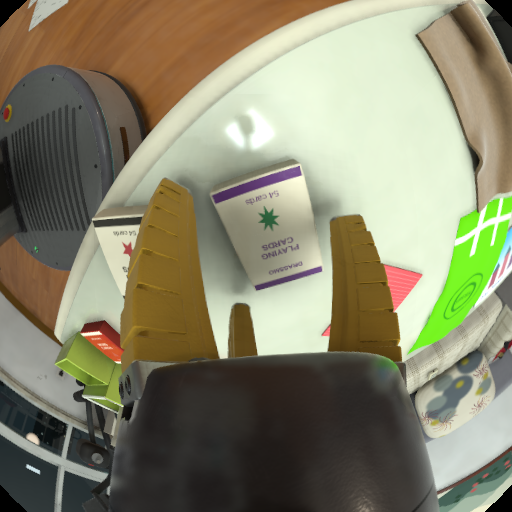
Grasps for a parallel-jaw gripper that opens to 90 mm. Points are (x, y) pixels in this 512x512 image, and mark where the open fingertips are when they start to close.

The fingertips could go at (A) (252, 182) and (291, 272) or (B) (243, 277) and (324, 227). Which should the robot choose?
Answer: B

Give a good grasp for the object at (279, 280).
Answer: [[222, 243], [323, 210]]

